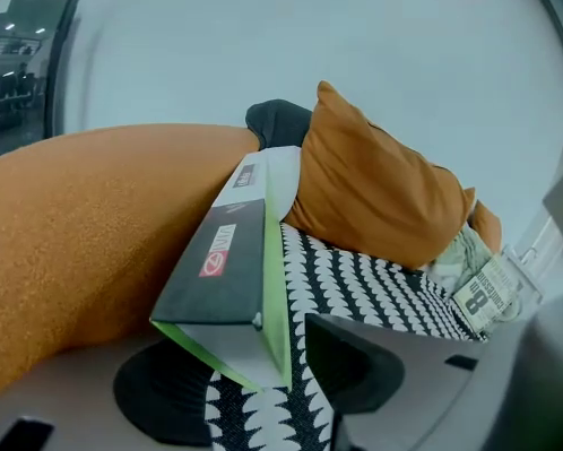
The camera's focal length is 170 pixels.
1. Where along the depth axis is point [364, 157], counting from the camera?
1: 317 mm 2: 575 mm
1
2. Where along the depth axis is point [253, 136], counting from the camera?
1: 712 mm 2: 385 mm
2
3. Where along the depth axis is point [365, 153], counting from the camera?
1: 313 mm 2: 1311 mm 3: 641 mm 4: 2682 mm
1
4. Where along the depth axis is point [192, 121], counting from the camera?
1: 470 mm 2: 224 mm 3: 106 mm 4: 51 mm
1
5. Where along the depth axis is point [346, 156], counting from the camera?
1: 171 mm 2: 328 mm 3: 89 mm 4: 47 mm
2
